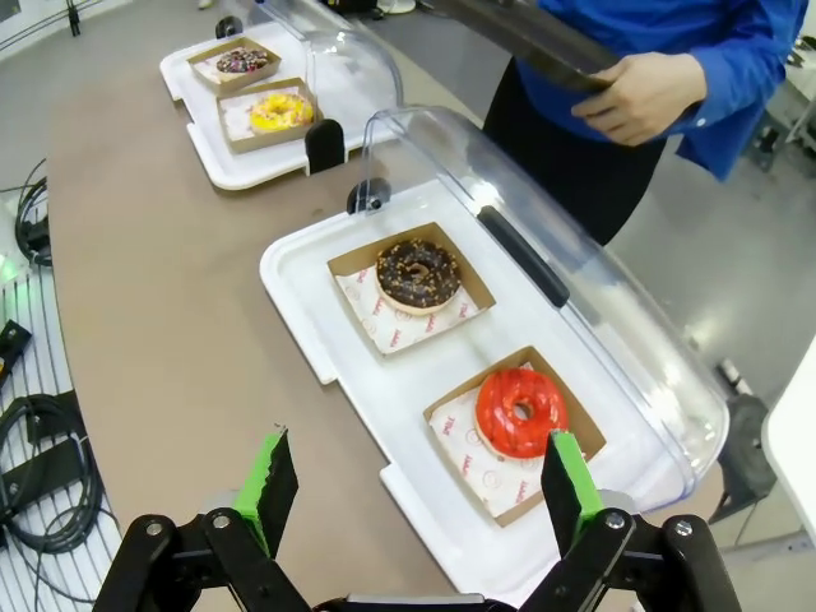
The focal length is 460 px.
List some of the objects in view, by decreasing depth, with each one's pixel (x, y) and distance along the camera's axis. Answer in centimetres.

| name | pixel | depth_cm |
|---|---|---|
| chocolate donut | [239, 60] | 67.8 |
| coiled black cable | [28, 199] | 66.5 |
| brown cardboard box | [228, 83] | 66.3 |
| yellow frosted donut | [283, 111] | 62.3 |
| brown cardboard box | [244, 145] | 59.1 |
| white plastic tray | [342, 98] | 56.7 |
| clear plastic lid | [349, 73] | 53.4 |
| brown cardboard box | [362, 258] | 51.4 |
| chocolate donut | [416, 276] | 50.1 |
| white plastic tray | [390, 395] | 45.3 |
| coiled black cable | [72, 528] | 44.7 |
| red frosted donut | [517, 411] | 44.5 |
| brown cardboard box | [589, 437] | 43.2 |
| clear plastic lid | [412, 152] | 38.7 |

